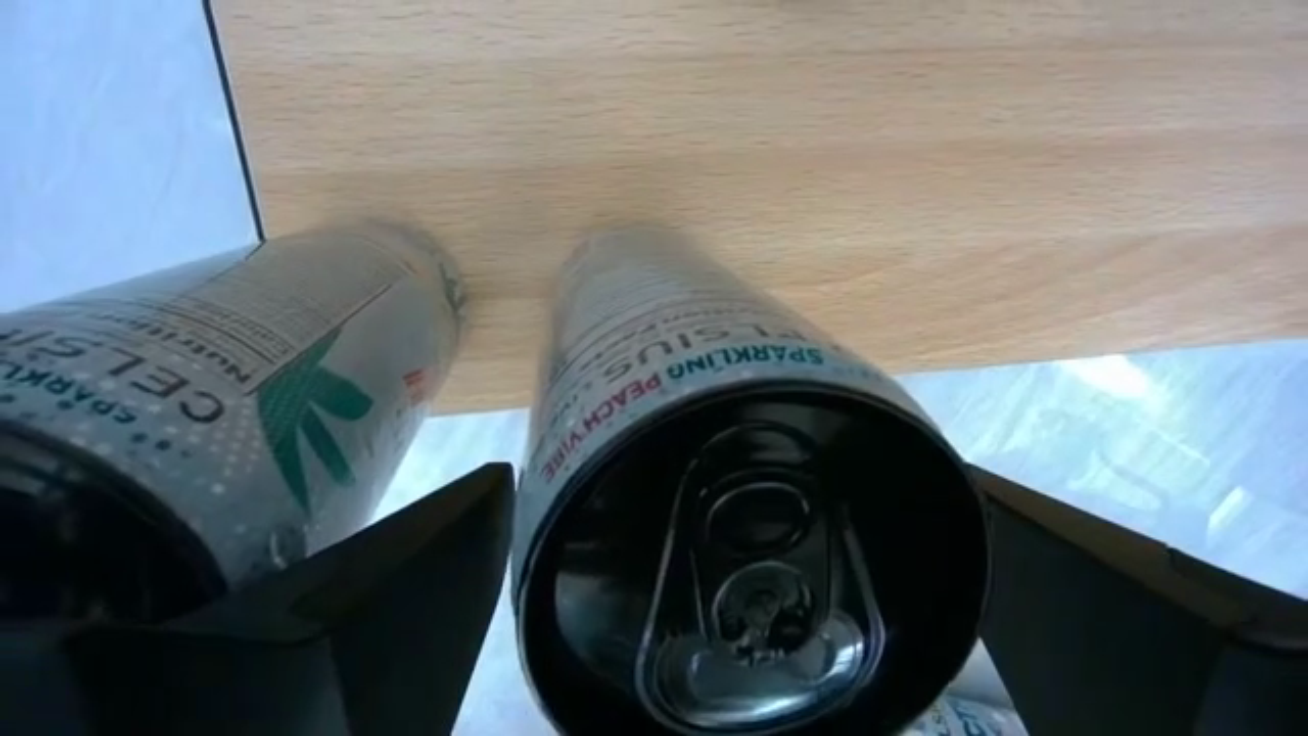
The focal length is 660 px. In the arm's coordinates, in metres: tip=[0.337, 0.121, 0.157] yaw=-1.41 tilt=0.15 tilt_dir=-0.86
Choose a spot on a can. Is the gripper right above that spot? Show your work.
Can: at (751, 548)
Going straight down, the gripper lands at: (721, 491)
Offset right in the picture ≈ -0.001 m
Offset up in the picture ≈ 0.004 m
Picture right, in the arm's axes = (cos(yaw), sin(yaw)) = (cos(-1.41), sin(-1.41)) = (0.160, -0.987)
Picture up, in the arm's axes = (-sin(yaw), cos(yaw)) = (0.987, 0.160)
Move = offset right × picture right + offset up × picture up = -0.001 × (0.160, -0.987) + 0.004 × (0.987, 0.160) = (0.004, 0.002) m
Goal = tip + move = (0.337, 0.121) + (0.004, 0.002) = (0.341, 0.123) m
Distance to move = √(0.004² + 0.002²) = 0.004 m
Lined up (within 0.02 m)? 0.004 < 0.02, so yes
